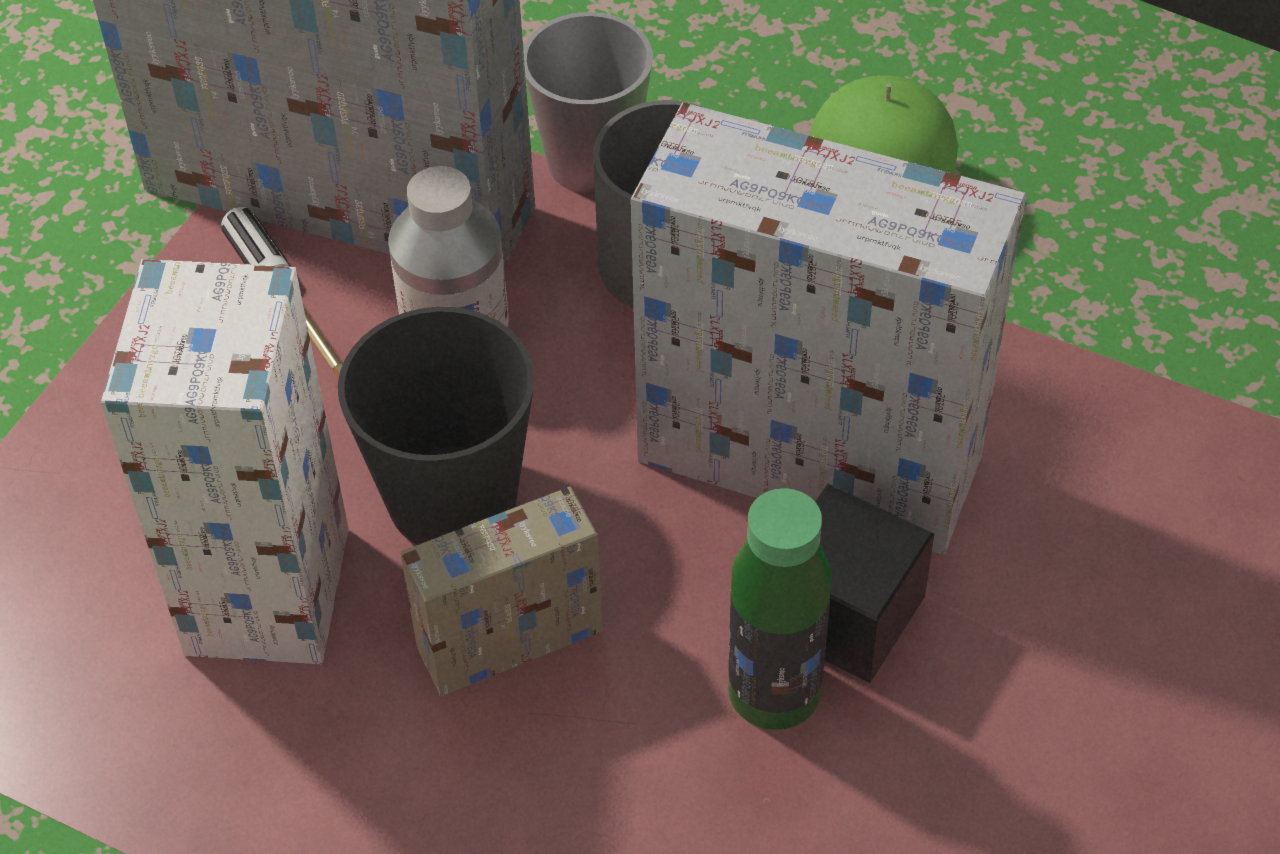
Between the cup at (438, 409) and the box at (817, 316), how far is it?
214 mm
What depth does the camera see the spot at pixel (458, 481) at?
1027 mm
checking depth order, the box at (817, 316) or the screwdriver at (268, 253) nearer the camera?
The box
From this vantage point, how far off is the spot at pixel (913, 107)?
1164 mm
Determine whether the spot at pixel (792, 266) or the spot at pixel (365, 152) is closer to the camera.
The spot at pixel (792, 266)
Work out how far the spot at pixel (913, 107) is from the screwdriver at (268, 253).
339 mm
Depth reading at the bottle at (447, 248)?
1084 mm
